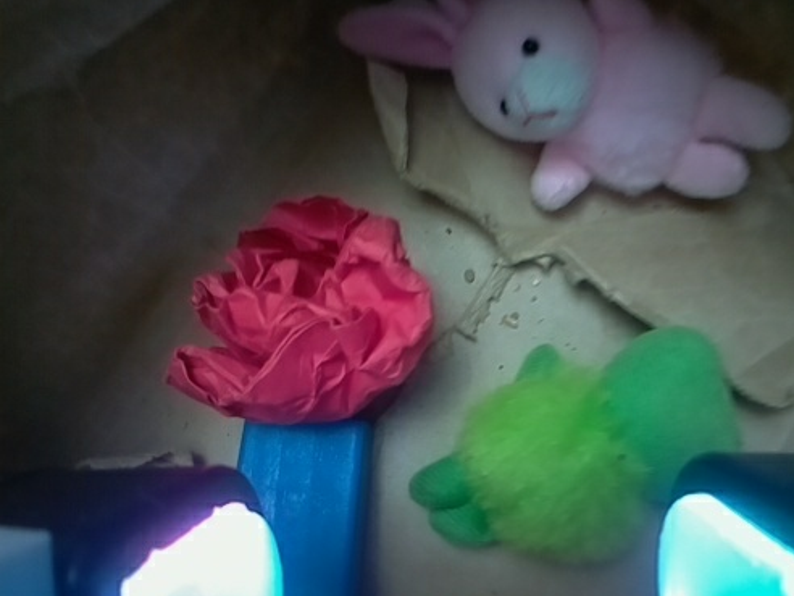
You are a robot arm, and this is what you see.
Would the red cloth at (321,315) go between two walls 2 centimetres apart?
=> no
